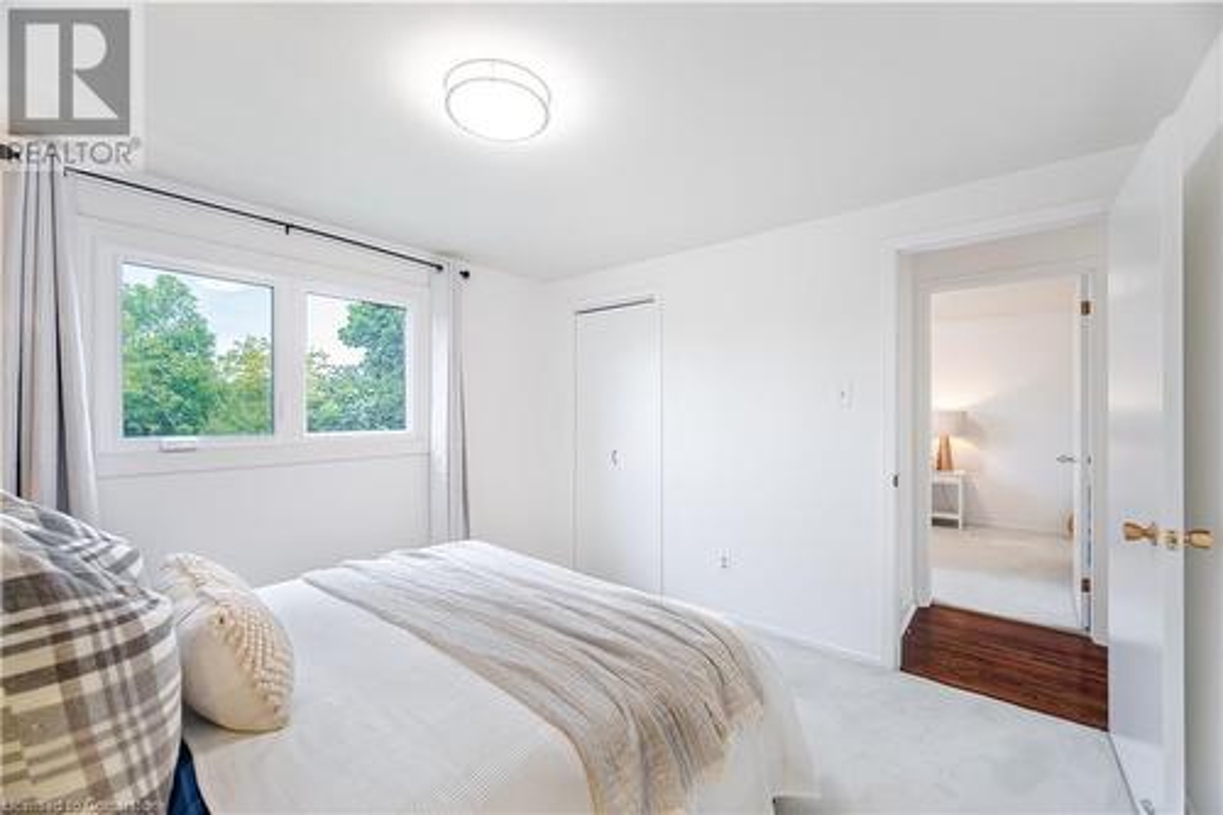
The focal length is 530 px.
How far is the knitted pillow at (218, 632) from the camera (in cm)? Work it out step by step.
Endpoints: (207, 558), (244, 733)
Real size ≈ 38.3 cm
Size in pixels = √((244 − 207)² + (733 − 558)²) = 179 px
Distance from the camera = focal length × real size ÷ size in pixels = 530 × 38.3 ÷ 179 = 113.4 cm
